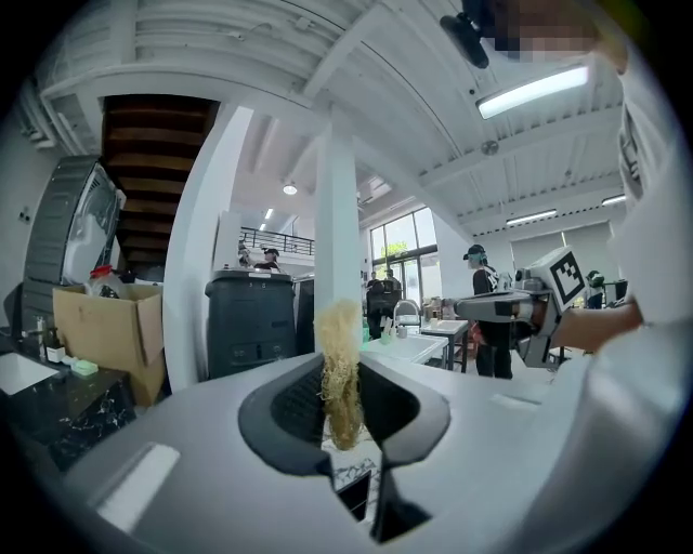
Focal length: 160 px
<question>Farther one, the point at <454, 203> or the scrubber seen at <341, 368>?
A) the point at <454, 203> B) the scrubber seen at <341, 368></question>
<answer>A</answer>
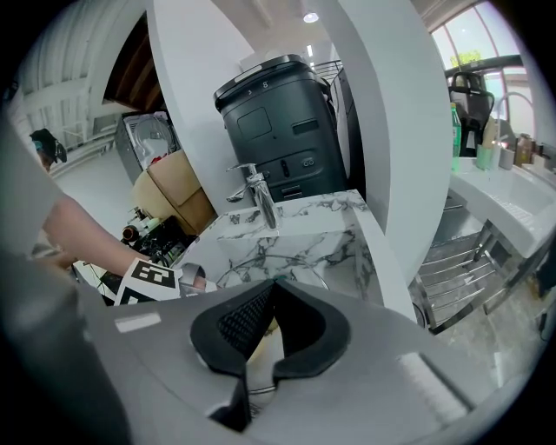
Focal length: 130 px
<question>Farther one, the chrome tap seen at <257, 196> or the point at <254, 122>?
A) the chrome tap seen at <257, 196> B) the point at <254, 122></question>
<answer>B</answer>
